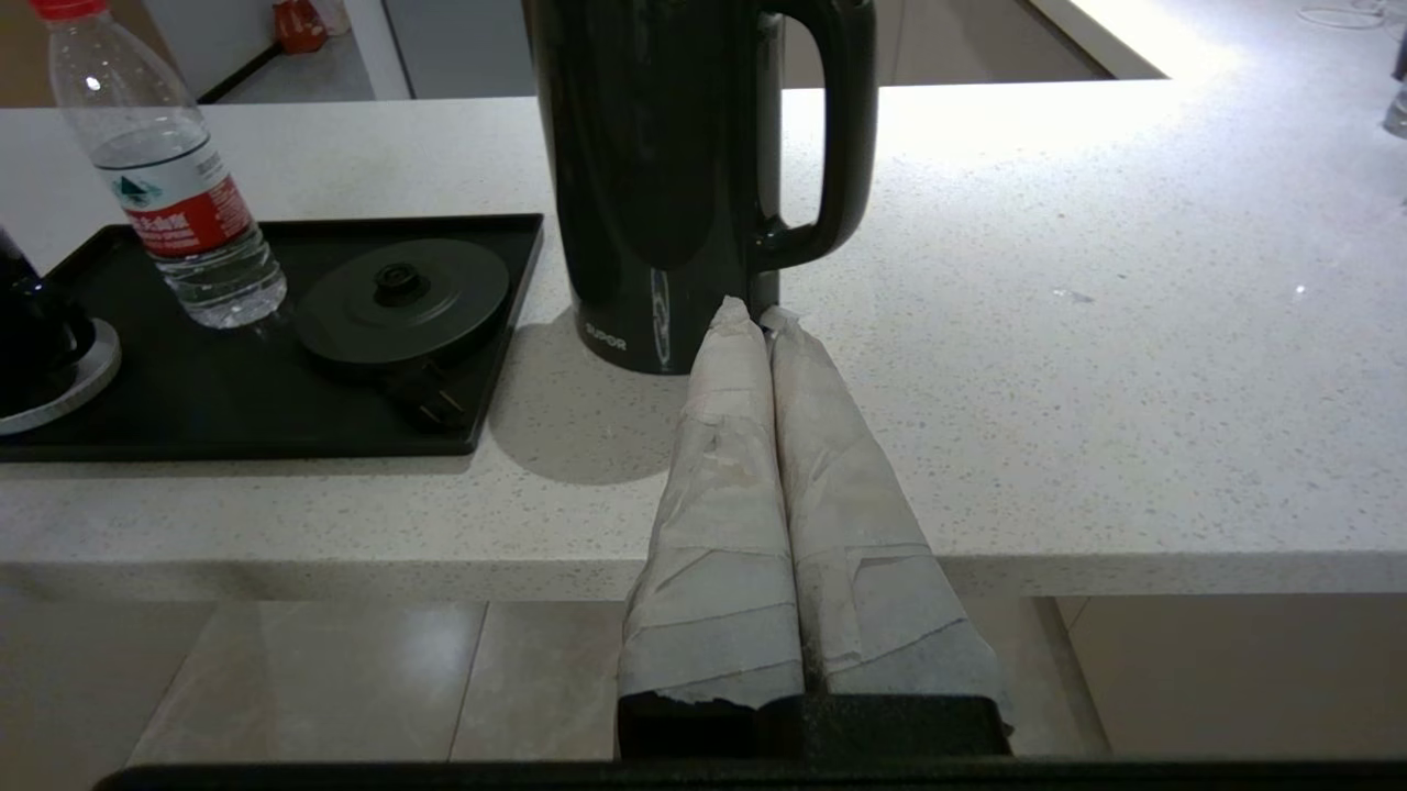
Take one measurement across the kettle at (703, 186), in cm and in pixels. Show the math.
Actual size ≈ 16.4 cm
Opposite edges: (554, 186), (868, 186)
Apparent size = 868 - 554 = 314 px
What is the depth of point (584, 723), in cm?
115.7
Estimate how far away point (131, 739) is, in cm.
111.9
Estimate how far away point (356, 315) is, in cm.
45.6
